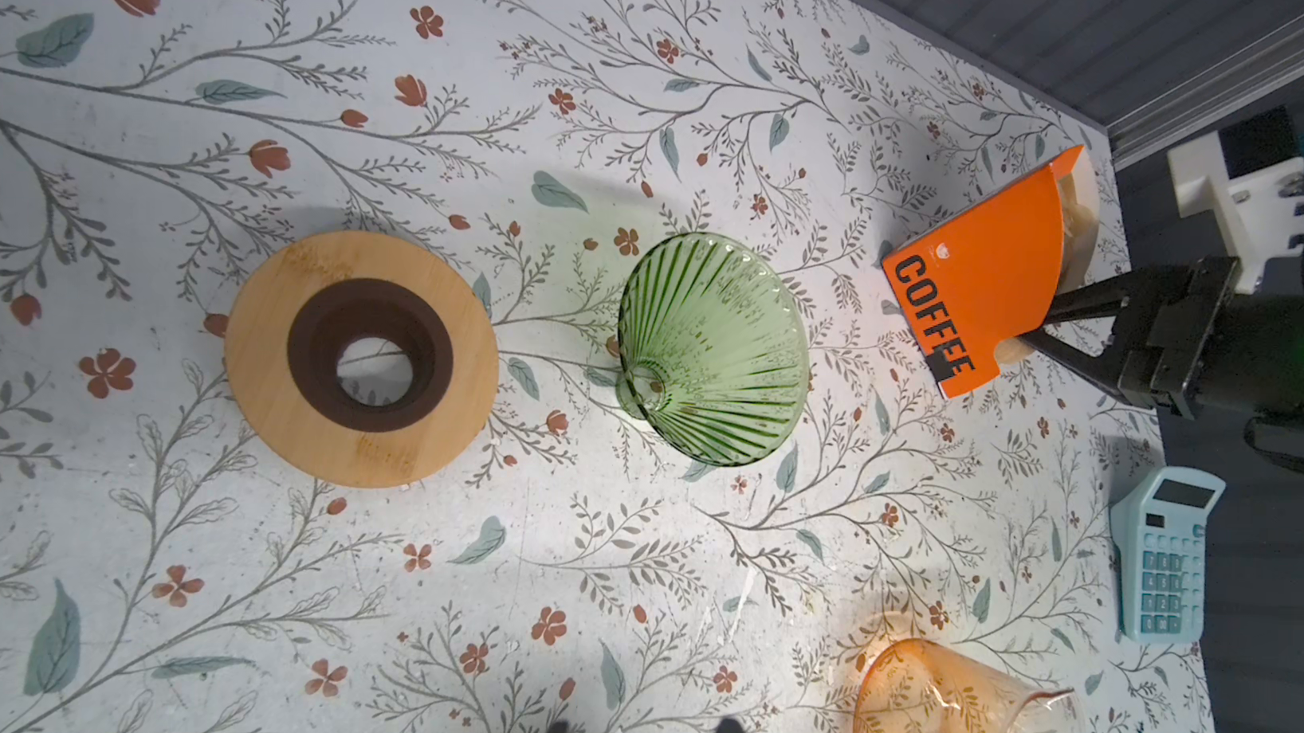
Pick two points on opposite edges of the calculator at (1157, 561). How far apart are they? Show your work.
Real size ≈ 14.6 cm
Opposite edges: (1145, 642), (1172, 466)
Size in pixels = sqrt((1172 - 1145)^2 + (642 - 466)^2) = 178 px
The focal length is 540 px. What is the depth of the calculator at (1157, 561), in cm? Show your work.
Distance from the camera = focal length * real size / size in pixels = 540 * 14.6 / 178 = 44.3 cm
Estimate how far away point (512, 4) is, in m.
0.300
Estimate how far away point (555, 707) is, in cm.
25.5
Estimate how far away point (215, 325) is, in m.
0.219
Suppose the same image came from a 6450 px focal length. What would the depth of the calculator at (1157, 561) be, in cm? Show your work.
Distance from the camera = focal length * real size / size in pixels = 6450 * 14.6 / 178 = 529.0 cm
